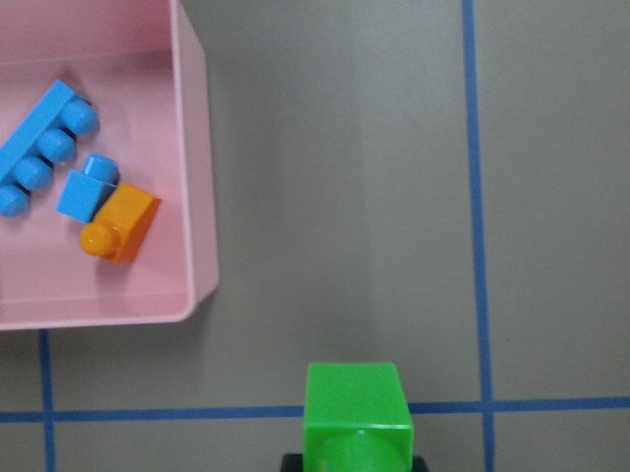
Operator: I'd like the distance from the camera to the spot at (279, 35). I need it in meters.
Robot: 0.411
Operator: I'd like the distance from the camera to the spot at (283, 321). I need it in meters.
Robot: 0.403
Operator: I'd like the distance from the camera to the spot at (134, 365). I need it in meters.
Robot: 0.409
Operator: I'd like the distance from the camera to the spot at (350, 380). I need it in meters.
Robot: 0.175
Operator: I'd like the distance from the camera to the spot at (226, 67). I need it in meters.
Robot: 0.412
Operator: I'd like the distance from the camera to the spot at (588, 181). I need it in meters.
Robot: 0.394
